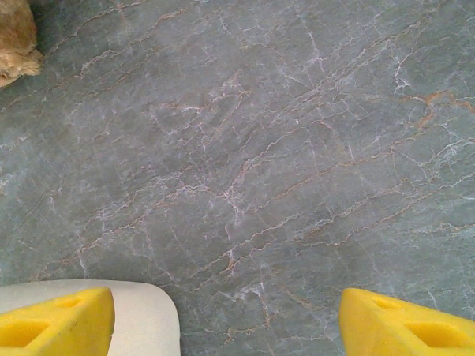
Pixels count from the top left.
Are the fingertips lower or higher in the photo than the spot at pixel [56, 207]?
lower
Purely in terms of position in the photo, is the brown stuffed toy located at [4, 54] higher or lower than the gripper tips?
higher
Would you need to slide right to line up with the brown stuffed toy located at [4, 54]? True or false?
false
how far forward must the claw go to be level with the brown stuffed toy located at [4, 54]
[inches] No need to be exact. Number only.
8
